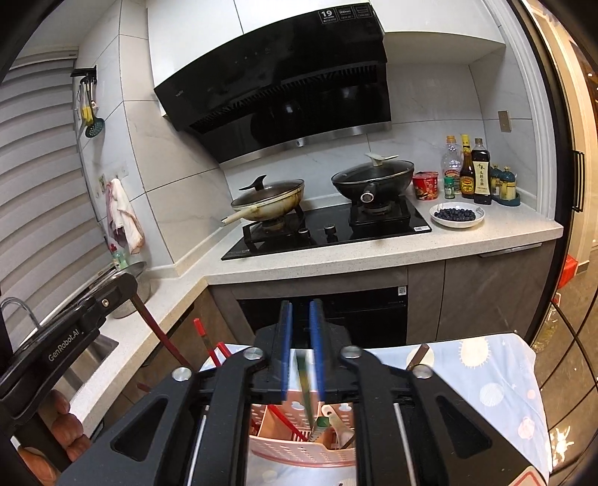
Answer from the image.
z offset the spot at (136, 209) from the spot at (299, 75) (centimeters):
10
camera proximity the spot at (332, 388) vs the spot at (412, 244):
spot at (332, 388)
farther of the spot at (325, 65) and the spot at (206, 251):
spot at (206, 251)
sensor-to-spot at (333, 256) distance (centimeters):
68
